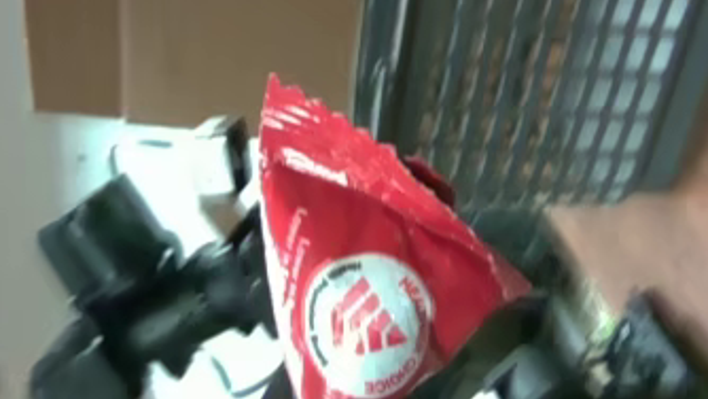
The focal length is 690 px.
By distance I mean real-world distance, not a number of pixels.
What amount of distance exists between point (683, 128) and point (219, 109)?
68.7 cm

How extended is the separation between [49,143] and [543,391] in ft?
9.819

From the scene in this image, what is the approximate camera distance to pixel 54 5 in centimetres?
98.3

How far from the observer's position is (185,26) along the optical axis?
100.6 cm

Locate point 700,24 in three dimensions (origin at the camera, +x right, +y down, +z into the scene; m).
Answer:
(0.279, -0.141, 0.546)

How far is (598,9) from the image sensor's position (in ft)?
1.728

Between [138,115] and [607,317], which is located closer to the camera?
[607,317]

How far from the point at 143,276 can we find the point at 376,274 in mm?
389

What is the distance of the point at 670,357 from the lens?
0.557m

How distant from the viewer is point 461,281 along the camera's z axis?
7.8 centimetres

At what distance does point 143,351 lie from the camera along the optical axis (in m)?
0.443

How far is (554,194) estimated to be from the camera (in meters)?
0.610

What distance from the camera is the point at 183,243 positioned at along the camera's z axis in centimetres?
44.7

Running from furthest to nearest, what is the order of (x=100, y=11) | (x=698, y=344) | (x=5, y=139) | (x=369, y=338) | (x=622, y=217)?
(x=5, y=139) → (x=100, y=11) → (x=622, y=217) → (x=698, y=344) → (x=369, y=338)

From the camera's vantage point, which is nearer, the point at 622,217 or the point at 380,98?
the point at 380,98

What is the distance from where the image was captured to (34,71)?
3.348ft

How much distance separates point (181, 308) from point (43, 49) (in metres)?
0.738

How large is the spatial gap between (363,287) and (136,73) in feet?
3.384

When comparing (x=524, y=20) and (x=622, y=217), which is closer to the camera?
(x=524, y=20)

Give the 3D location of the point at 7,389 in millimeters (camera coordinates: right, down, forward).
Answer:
(-1762, 961, 3524)

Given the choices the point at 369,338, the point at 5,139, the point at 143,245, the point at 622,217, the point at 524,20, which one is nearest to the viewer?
the point at 369,338

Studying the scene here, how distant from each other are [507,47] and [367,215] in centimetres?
48.4

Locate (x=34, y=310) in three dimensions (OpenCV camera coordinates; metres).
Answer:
(-1.559, 0.541, 3.368)
